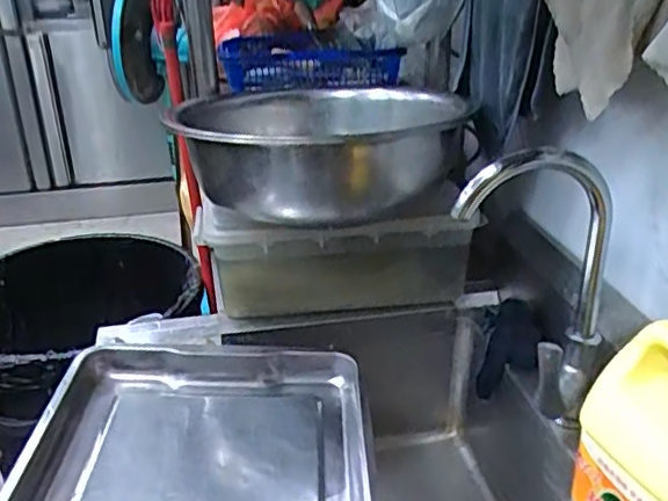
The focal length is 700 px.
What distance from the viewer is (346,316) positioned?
1131mm

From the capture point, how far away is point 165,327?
3.613 ft

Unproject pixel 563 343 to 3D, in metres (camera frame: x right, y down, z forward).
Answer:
(0.289, 0.118, 0.877)

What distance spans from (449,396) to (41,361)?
68.7 cm

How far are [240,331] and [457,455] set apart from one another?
1.455 feet

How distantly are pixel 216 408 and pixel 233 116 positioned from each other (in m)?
0.561

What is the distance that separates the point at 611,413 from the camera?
24.13 inches

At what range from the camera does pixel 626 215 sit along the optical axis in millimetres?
890

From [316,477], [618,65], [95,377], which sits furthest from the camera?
[95,377]

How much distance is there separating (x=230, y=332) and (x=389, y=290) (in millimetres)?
260

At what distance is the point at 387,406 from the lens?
121.3cm

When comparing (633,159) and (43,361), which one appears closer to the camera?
(633,159)

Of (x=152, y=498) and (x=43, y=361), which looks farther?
(x=43, y=361)

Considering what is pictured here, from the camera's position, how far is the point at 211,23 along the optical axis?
4.509ft

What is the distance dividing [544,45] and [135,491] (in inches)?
28.97

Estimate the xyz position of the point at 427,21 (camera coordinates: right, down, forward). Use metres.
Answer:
(0.159, -0.389, 1.183)

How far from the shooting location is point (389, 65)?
1.310m

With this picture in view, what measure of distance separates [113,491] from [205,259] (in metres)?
0.542

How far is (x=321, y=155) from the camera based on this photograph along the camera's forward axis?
91.4 cm

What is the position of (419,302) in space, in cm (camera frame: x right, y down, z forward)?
(13.9, 8.4, 113.6)

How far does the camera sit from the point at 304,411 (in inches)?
37.78

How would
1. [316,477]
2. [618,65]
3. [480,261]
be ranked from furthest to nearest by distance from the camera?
[480,261], [316,477], [618,65]
